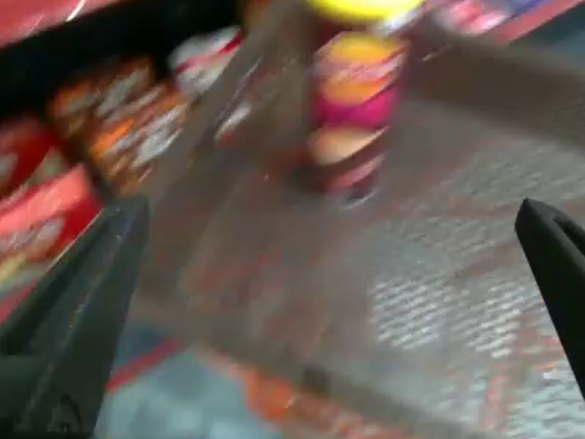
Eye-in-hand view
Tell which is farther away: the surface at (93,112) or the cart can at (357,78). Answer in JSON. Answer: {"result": "surface at (93,112)"}
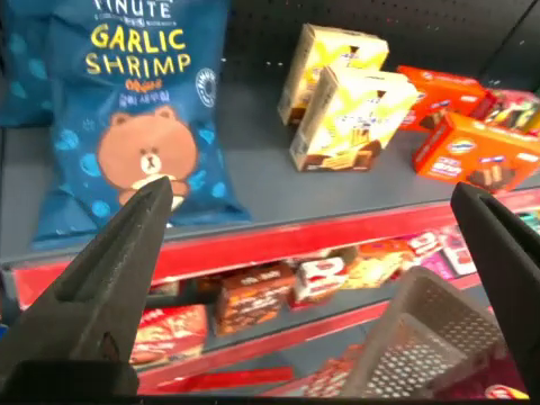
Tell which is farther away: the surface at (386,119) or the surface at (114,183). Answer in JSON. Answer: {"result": "surface at (386,119)"}
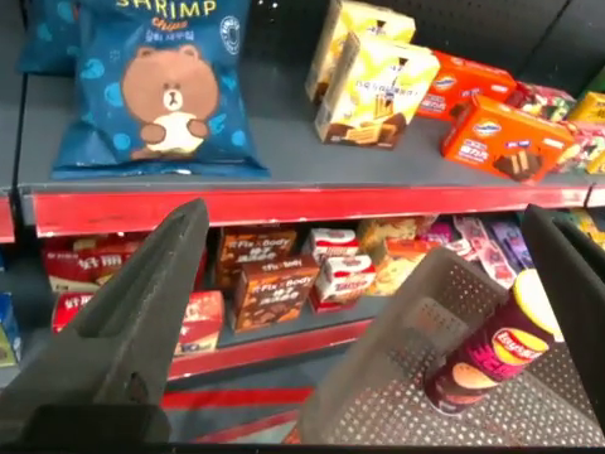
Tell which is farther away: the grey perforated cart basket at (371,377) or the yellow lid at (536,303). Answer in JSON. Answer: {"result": "grey perforated cart basket"}
